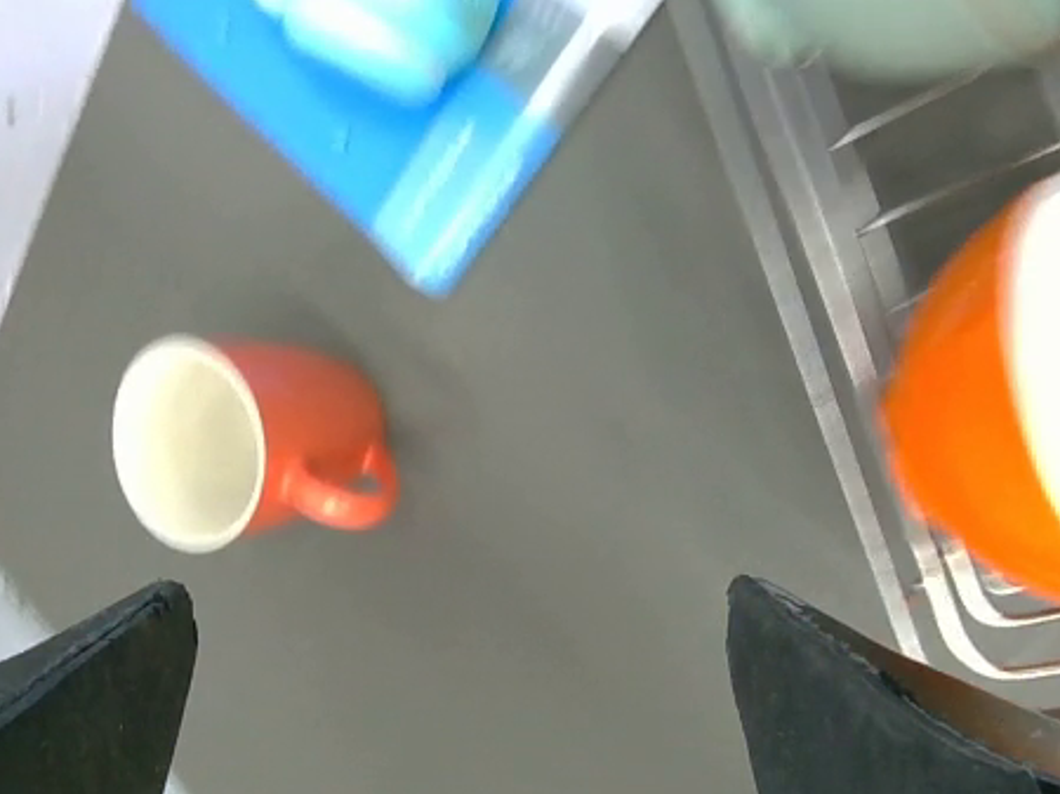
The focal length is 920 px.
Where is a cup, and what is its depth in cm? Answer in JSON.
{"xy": [293, 453], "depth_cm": 36.0}
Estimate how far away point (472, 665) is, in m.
0.433
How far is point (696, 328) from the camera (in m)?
0.357
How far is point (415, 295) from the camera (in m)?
0.416
